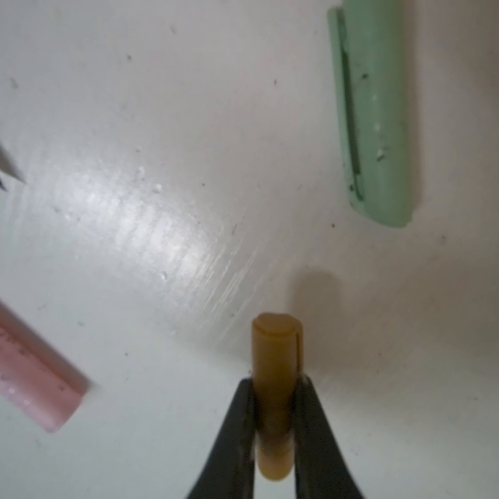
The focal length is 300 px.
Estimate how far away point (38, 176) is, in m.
0.089
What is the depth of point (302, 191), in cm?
8.9
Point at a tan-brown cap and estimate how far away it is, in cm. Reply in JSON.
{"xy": [275, 353], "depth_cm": 7.8}
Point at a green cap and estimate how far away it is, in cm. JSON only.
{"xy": [374, 104], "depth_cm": 7.2}
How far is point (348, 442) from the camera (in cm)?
11.7
